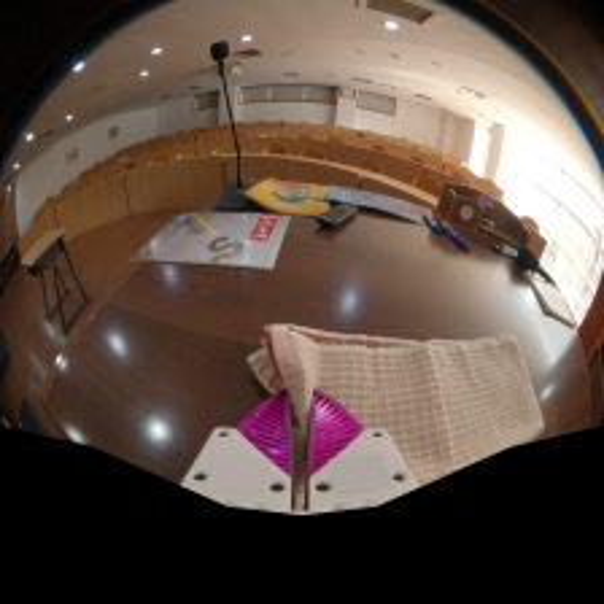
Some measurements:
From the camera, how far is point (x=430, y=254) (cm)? About 43 centimeters.
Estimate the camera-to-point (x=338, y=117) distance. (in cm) 512 centimeters.
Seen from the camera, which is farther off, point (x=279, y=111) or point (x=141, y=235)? Point (x=279, y=111) is the more distant one.
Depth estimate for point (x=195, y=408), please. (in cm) It's roughly 19 centimeters from the lens.
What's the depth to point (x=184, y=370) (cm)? The depth is 21 centimeters.
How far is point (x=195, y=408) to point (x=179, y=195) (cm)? Close to 336 centimeters.
